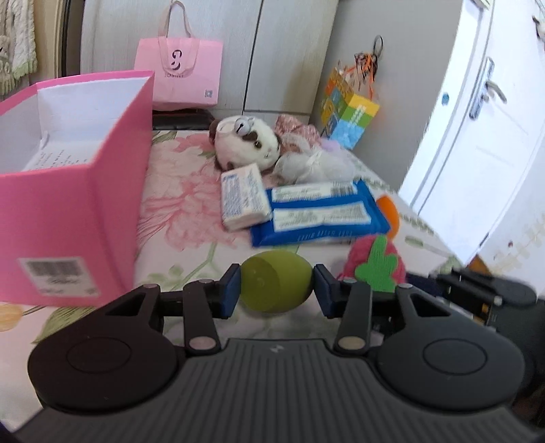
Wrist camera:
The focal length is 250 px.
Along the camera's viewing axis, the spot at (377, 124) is 78 cm out.
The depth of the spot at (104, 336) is 5 cm.
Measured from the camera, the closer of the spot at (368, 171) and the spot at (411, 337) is the spot at (411, 337).
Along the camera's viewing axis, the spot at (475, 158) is 70 cm out.
